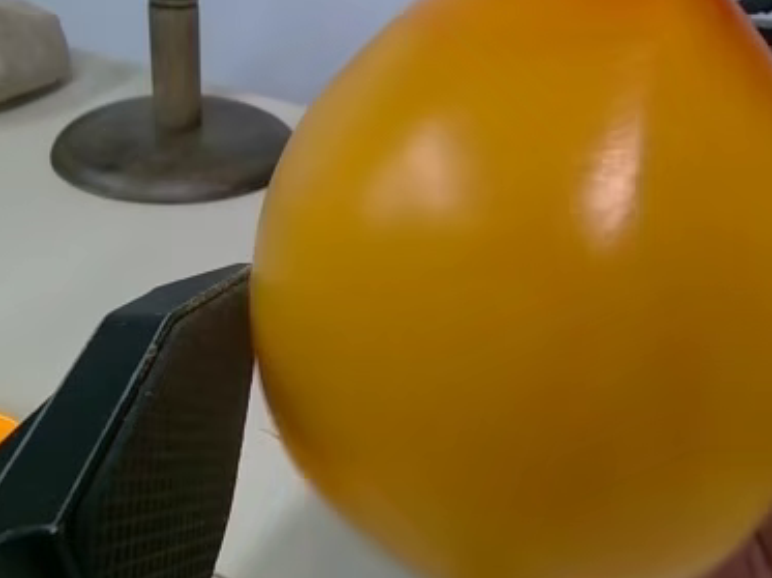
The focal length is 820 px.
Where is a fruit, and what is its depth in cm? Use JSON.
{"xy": [551, 249], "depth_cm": 7.6}
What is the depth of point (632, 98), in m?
0.08
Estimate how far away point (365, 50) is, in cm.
9.7
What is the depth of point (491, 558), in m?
0.09
